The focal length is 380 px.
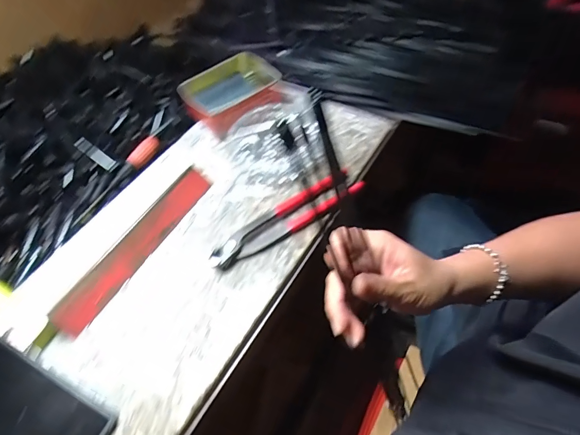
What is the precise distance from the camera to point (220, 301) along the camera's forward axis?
0.397 meters

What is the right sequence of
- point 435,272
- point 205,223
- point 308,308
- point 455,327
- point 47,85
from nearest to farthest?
point 435,272 < point 205,223 < point 455,327 < point 47,85 < point 308,308

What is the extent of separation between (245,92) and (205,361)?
414mm

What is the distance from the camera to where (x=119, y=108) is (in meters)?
0.560

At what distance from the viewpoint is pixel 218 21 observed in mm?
646

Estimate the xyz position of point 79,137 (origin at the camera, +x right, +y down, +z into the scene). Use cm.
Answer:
(-29.4, -11.1, 52.7)

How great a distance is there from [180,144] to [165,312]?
0.832ft

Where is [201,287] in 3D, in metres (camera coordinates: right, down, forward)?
(-0.096, 0.076, 0.408)

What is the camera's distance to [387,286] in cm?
28.6

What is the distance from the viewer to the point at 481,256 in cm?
34.4

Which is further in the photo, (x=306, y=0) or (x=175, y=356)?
(x=306, y=0)

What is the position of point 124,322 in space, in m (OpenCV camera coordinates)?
(-0.170, 0.109, 0.389)

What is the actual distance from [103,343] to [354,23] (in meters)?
0.585

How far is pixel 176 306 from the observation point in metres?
0.398

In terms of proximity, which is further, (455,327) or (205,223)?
(455,327)

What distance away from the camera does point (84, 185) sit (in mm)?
523

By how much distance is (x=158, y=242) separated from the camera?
17.28 inches

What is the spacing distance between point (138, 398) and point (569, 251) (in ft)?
1.373

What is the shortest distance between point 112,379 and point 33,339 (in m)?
0.087

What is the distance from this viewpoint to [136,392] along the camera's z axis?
0.350 meters

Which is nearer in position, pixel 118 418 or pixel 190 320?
pixel 118 418

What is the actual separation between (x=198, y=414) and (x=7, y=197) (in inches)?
14.56

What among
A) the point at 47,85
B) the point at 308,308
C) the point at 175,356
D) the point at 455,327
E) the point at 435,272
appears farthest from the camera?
the point at 308,308
